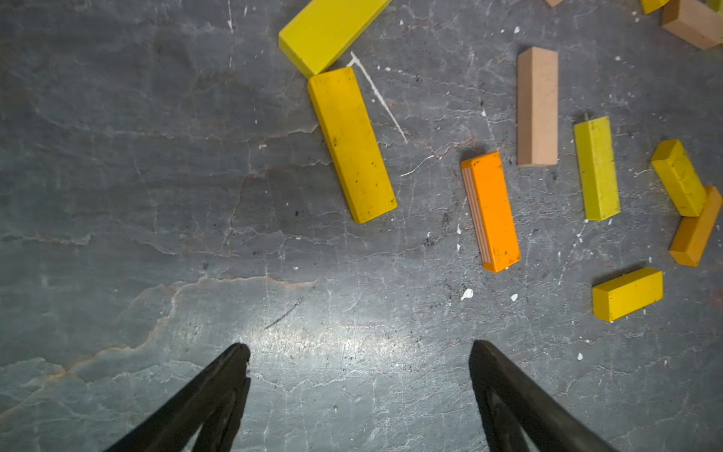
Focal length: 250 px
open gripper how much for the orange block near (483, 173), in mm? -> 31 mm
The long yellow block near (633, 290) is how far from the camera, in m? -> 0.255 m
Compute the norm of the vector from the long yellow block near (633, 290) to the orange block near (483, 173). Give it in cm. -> 21.9 cm
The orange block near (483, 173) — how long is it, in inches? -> 3.4 in
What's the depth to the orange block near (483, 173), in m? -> 0.192 m
